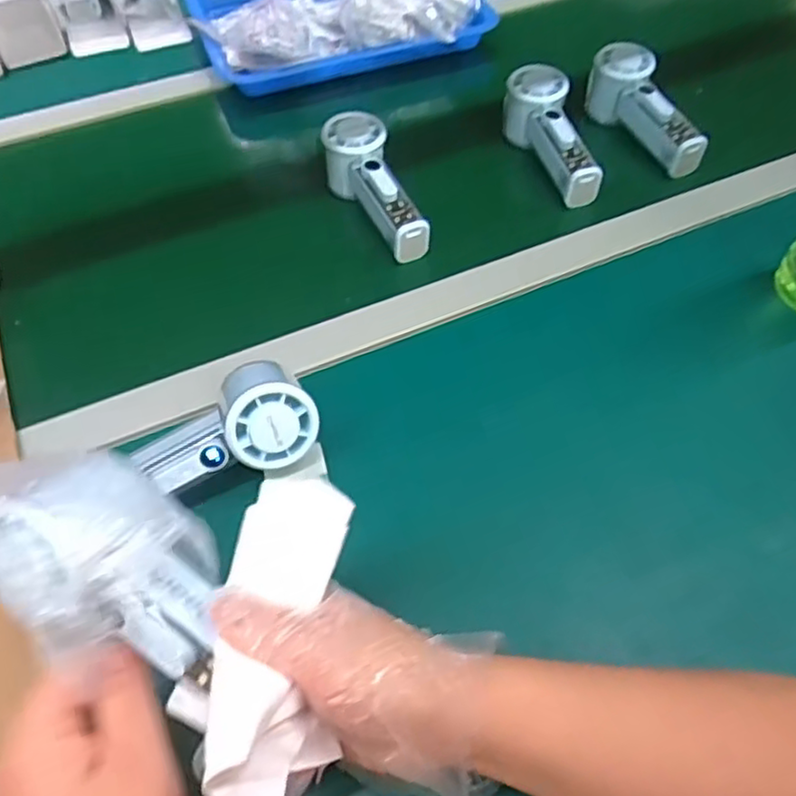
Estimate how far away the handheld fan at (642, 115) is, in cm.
67.7
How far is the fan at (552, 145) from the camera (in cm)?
65.3
